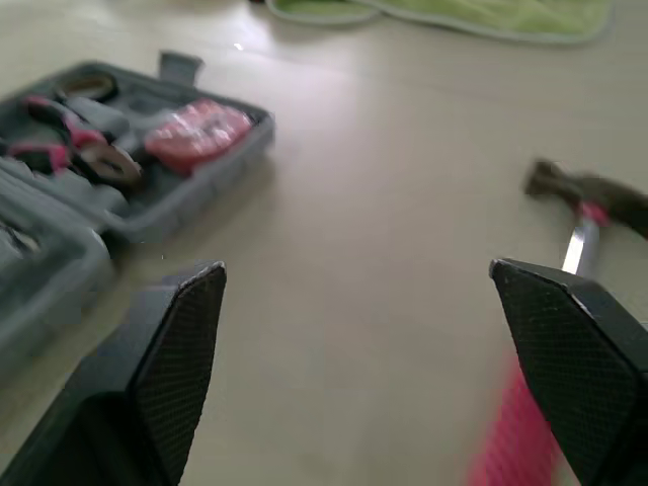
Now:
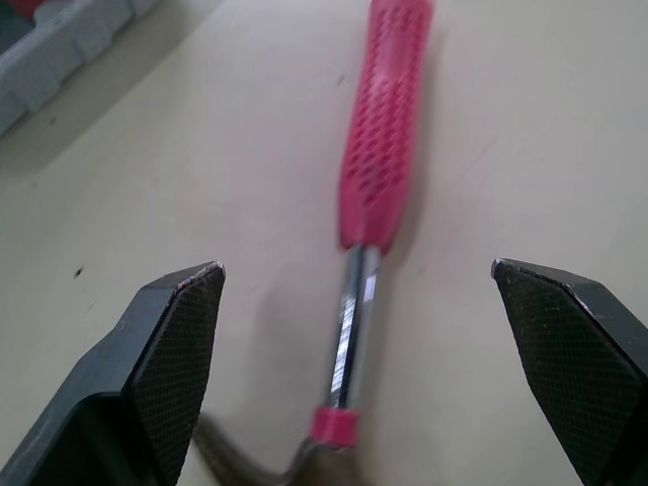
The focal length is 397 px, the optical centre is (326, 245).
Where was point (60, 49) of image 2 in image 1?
[206, 183]
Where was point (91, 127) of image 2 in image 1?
[221, 225]
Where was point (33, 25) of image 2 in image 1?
[191, 174]
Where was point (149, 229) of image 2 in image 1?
[260, 279]
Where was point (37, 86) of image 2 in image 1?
[192, 204]
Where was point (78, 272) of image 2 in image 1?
hidden
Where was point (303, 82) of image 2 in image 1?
[352, 192]
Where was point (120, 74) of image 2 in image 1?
[238, 196]
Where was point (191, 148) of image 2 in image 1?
[285, 232]
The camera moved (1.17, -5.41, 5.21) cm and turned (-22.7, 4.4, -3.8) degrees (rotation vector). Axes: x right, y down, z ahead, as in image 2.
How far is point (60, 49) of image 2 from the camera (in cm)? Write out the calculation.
Match in image 1: (206, 183)
Lens distortion: small
Without the rotation = (206, 183) rotated by (22.7, -4.4, 3.8) degrees = (159, -15)
Disparity in x = 159 - 60 = 99 px
Pixels from centre = 159 - 326 = -167 px
Depth = (focal length * move right - pixels from centre * move ahead) / disparity = (397 * 1.17 - (-167) * 5.21) / 99 = (464.49 - (-870.07)) / 99 = 1334.56 / 99 = 13.5 cm
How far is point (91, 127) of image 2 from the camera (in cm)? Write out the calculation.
Match in image 1: (221, 225)
Lens distortion: small
Without the rotation = (221, 225) rotated by (22.7, -4.4, 3.8) degrees = (181, 43)
Disparity in x = 181 - 91 = 90 px
Pixels from centre = 181 - 326 = -145 px
Depth = (focal length * move right - pixels from centre * move ahead) / disparity = (397 * 1.17 - (-145) * 5.21) / 90 = (464.49 - (-755.45)) / 90 = 1219.94 / 90 = 13.6 cm
